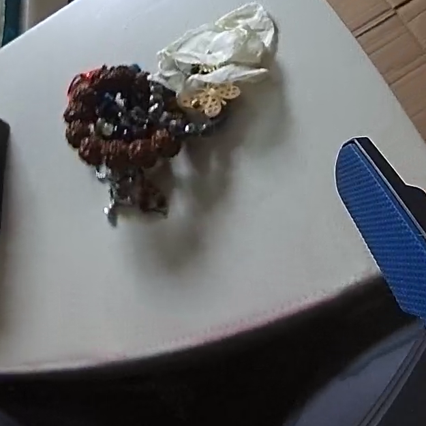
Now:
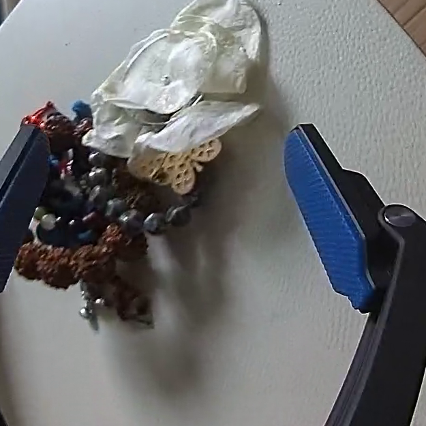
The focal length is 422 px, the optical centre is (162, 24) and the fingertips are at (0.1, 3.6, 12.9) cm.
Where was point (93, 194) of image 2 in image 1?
[150, 110]
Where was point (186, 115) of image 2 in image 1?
[223, 68]
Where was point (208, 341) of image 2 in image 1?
[211, 220]
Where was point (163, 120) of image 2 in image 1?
[207, 70]
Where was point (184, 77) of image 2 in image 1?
[223, 49]
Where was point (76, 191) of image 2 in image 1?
[128, 115]
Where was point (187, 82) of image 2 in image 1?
[225, 51]
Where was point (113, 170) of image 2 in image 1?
[164, 100]
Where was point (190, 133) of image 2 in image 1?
[227, 75]
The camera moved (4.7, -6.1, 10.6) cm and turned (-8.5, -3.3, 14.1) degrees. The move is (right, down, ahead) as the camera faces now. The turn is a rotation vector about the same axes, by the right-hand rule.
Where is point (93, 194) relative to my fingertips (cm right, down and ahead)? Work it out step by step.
Match in image 1: (150, 110)
Lens distortion: too large to triangulate
Depth ≈ 16.8 cm
Right of the camera ≈ -3.0 cm
Down from the camera ≈ 7.2 cm
From the fingertips = (right, down, depth) - fingertips = (-3.0, 7.2, 16.8) - (0.1, 3.6, 12.9) = (-3.1, 3.6, 3.9) cm
Between the fingers? no
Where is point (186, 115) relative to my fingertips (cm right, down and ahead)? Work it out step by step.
Match in image 1: (223, 68)
Lens distortion: small
Corrected for the turn = (223, 68) rotated by (8.5, 3.3, -14.1) degrees = (249, -13)
Parallax in y = -13 - 115 = -128 px
Pixels from centre = -13 - 24 = -37 px
Depth = (focal length * move down - pixels from centre * move ahead) / parallax = (422 * (-6.1) - (-37) * 10.6) / (-128) = (-2574.2 - (-392.2)) / (-128) = -2182 / (-128) = 17.0 cm
Right of the camera = (x - centre x) * depth / focal length = (186 - 162) * 17.0 / 422 = 1.0 cm
Down from the camera = (y - centre y) * depth / focal length = (115 - 24) * 17.0 / 422 = 3.7 cm
From the fingertips = (right, down, depth) - fingertips = (1.0, 3.7, 17.0) - (0.1, 3.6, 12.9) = (0.9, 0.1, 4.1) cm
Between the fingers? no
